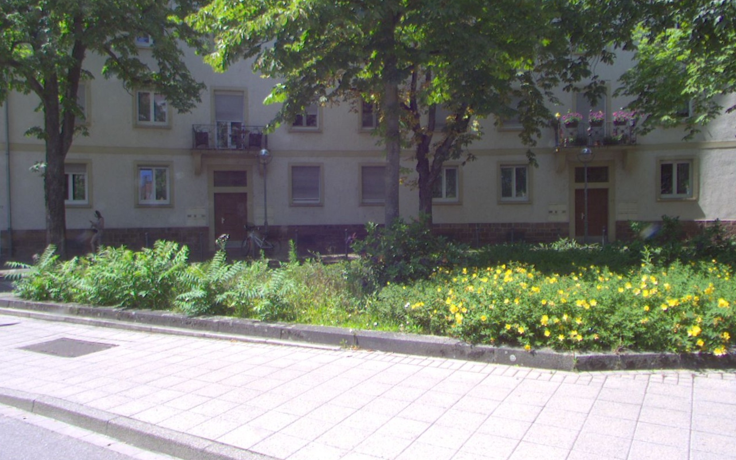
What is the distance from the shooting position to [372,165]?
24289mm

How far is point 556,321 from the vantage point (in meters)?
5.14

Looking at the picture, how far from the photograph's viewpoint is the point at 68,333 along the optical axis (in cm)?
762

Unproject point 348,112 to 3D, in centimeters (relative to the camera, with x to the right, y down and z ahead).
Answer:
(-87, -484, 2410)

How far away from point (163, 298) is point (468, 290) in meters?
4.75

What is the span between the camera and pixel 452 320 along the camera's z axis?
5672mm

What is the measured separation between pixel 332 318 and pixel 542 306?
2774mm

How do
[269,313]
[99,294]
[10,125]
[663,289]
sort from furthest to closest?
1. [10,125]
2. [99,294]
3. [269,313]
4. [663,289]

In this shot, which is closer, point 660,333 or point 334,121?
point 660,333

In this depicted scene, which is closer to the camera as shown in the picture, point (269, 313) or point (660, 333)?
point (660, 333)

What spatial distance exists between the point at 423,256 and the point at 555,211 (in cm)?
1771

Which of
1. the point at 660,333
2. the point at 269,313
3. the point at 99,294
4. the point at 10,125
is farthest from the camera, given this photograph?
the point at 10,125

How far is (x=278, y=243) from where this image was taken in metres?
20.8

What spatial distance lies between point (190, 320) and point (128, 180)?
54.0 feet

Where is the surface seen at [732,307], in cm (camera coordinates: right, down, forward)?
(320, 66, 512)

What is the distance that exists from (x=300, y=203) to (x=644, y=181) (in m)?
14.3

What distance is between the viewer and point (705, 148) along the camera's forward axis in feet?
76.0

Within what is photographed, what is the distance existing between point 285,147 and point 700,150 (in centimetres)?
1681

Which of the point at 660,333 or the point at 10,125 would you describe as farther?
the point at 10,125

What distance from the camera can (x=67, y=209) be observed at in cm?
2070

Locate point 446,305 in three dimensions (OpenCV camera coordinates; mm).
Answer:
(811, 757, 5931)

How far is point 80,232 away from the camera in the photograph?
2100 cm

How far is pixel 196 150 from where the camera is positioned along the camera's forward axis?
21.8 metres
